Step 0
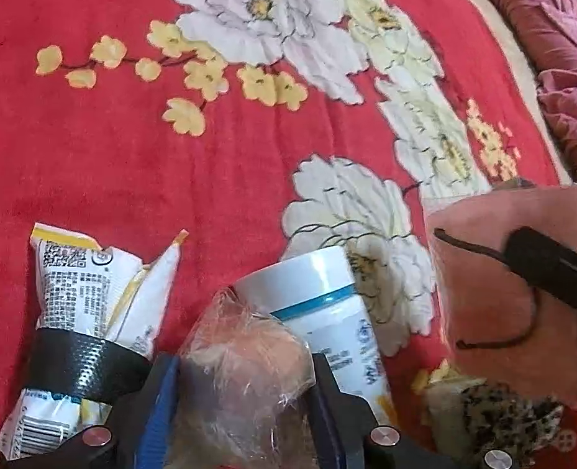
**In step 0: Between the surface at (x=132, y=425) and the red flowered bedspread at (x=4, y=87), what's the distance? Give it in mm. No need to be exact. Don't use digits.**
One hundred fifty-three millimetres.

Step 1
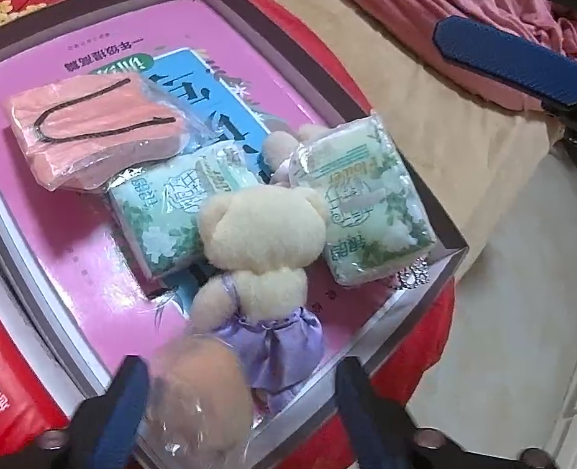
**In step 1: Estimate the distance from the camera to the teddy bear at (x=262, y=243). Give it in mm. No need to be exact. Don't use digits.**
One hundred sixty-two millimetres.

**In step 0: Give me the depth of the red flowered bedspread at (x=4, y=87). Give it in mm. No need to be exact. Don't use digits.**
One hundred twenty-eight millimetres.

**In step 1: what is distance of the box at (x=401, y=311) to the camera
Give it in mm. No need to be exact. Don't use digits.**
Two hundred eighteen millimetres.

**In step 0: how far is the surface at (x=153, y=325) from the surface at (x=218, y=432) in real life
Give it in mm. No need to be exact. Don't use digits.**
Forty-three millimetres.

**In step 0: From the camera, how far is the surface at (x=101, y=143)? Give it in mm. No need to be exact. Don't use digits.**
One hundred forty-seven millimetres.

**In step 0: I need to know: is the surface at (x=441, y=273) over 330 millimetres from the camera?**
No.

